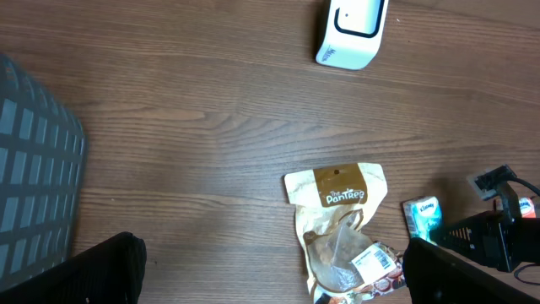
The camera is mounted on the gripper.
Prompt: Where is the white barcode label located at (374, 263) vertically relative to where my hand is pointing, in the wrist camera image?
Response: 22.3 cm down

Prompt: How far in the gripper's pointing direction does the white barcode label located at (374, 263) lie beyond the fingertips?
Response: 19.5 cm

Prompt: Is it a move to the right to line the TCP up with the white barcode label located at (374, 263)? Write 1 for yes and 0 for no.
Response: 1

